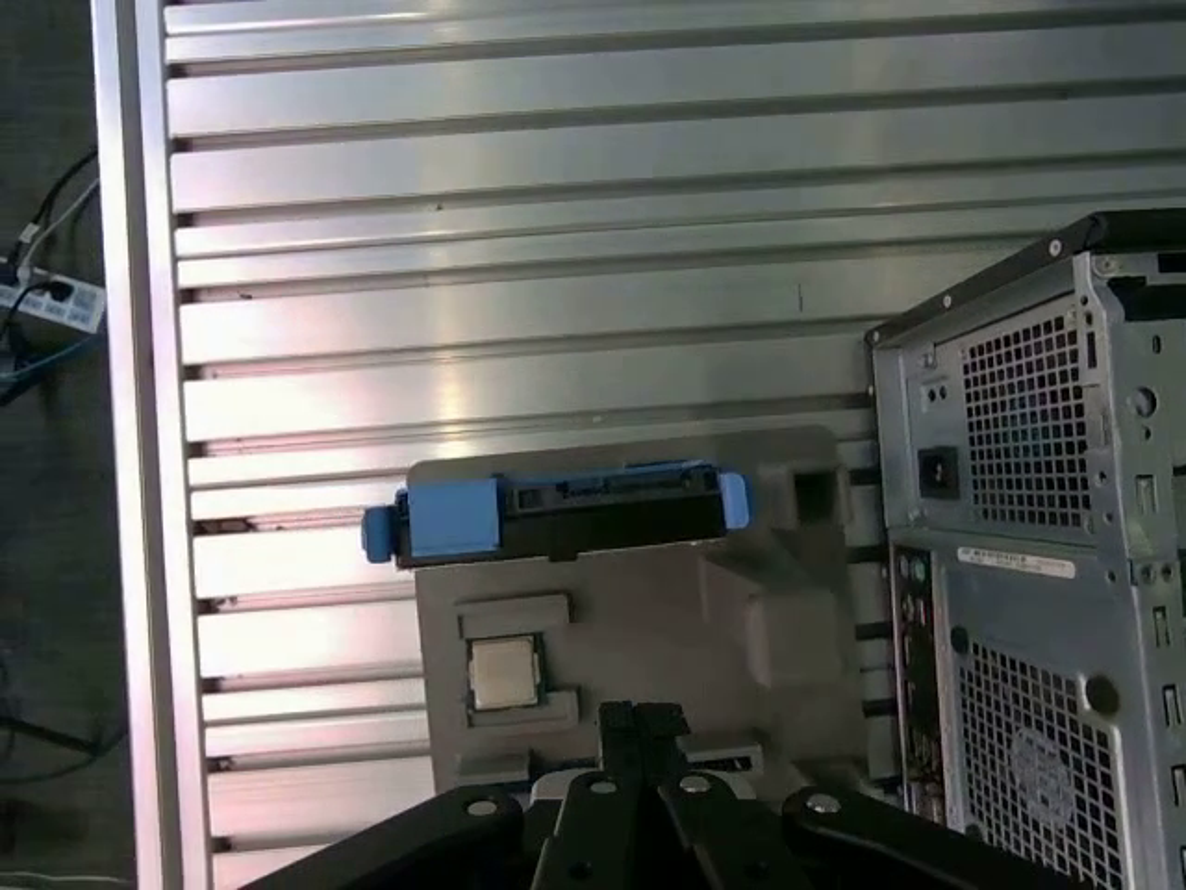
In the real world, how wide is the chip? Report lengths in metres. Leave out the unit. 0.034
